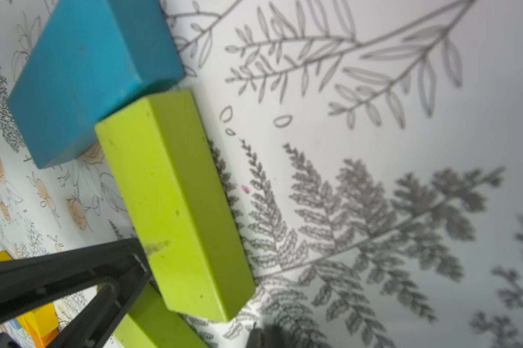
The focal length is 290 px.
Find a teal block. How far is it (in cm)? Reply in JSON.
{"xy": [104, 57], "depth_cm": 7.2}
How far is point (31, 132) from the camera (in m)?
0.11
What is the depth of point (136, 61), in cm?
6.8
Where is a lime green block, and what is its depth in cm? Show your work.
Position in the image: (153, 141)
Edges: (139, 99), (216, 320)
Size in the image = √((216 - 139)² + (320 - 99)²) = 234 px
Actual size ≈ 5.8 cm
Distance from the camera = focal length × actual size / size in the image = 290 × 5.8 / 234 = 7.2 cm
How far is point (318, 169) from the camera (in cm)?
6.6
